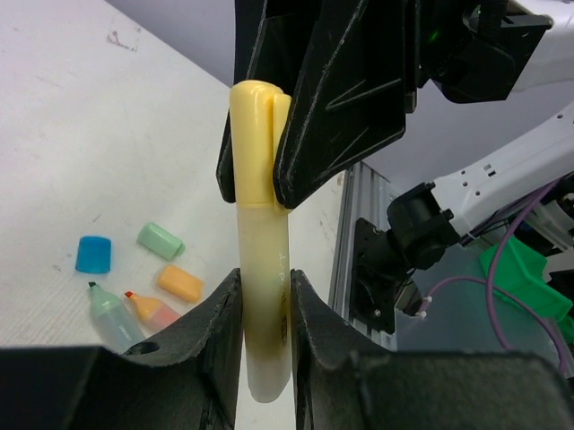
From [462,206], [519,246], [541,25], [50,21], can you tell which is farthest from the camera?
[519,246]

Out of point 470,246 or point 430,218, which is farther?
point 470,246

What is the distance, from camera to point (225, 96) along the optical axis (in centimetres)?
61.5

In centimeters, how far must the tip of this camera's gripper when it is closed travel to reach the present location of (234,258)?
26.2

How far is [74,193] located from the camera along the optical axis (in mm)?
339

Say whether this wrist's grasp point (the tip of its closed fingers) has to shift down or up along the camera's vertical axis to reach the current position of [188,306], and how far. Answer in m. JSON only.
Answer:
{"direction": "down", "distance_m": 0.061}

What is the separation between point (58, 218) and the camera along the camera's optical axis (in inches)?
12.40

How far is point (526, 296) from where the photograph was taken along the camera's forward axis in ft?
2.202

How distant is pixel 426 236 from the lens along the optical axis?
1.366 feet

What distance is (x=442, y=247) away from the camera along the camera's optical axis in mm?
417

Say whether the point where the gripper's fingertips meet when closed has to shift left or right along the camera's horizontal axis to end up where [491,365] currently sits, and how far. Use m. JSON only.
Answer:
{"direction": "right", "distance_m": 0.028}

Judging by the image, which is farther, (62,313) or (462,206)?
(462,206)

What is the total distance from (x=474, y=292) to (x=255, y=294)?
2.204 ft

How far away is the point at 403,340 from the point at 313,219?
21.3cm

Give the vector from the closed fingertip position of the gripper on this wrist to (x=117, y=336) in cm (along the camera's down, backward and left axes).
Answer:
(6.9, -12.5, 13.0)

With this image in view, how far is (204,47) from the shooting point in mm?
653

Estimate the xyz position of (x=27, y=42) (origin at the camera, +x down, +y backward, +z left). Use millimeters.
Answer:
(-216, -426, 327)

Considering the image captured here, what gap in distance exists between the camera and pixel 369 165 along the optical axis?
75.0 cm

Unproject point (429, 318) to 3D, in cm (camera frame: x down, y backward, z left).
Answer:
(15.6, -54.0, -21.2)

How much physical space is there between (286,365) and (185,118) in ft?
1.478

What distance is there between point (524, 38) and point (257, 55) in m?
0.200

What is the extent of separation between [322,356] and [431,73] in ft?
0.737

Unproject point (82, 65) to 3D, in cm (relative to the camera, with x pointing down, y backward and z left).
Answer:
(-20.1, -45.7, 27.7)

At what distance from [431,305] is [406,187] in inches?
11.37

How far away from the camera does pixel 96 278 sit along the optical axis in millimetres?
302

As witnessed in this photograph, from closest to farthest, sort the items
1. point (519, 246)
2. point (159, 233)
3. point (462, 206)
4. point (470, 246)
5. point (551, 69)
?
point (551, 69), point (159, 233), point (462, 206), point (519, 246), point (470, 246)

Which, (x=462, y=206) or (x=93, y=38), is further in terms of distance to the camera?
(x=93, y=38)
